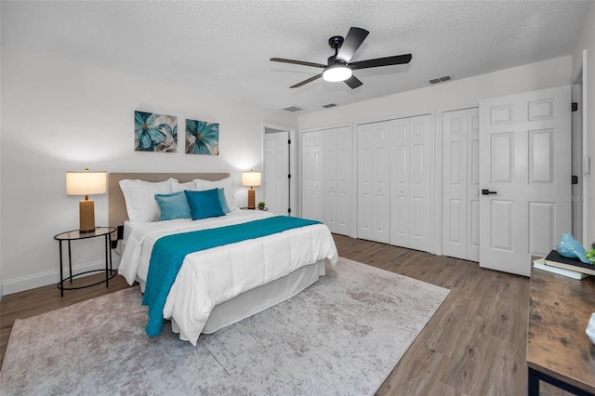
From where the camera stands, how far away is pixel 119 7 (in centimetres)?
212

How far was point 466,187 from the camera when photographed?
3.74 meters

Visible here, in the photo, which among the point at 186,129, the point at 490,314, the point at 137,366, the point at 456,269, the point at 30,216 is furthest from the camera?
the point at 186,129

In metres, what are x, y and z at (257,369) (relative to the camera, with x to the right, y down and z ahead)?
(-0.26, 1.09, 1.69)

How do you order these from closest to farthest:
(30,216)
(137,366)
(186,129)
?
(137,366) < (30,216) < (186,129)

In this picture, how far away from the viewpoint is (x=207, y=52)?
288 centimetres

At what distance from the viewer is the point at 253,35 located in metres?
2.54

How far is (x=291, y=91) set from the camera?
13.8 ft

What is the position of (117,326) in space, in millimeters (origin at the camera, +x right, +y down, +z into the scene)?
(-1450, 1038, 2141)

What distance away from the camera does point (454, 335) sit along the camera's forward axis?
204 cm

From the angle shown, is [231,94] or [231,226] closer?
[231,226]

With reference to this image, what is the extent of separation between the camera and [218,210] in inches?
135

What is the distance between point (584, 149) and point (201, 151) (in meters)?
4.43

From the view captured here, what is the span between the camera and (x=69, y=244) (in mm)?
2732

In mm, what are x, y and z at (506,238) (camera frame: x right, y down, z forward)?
(2552, 494, 3246)

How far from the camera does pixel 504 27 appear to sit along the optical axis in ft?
7.94

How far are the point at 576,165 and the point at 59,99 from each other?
571cm

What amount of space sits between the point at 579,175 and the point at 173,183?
15.3 ft

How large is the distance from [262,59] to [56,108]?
2365 mm

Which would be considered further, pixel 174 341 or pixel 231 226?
pixel 231 226

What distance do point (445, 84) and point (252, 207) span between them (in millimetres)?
3532

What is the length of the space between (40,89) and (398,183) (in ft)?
15.8

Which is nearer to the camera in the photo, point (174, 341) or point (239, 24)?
point (174, 341)
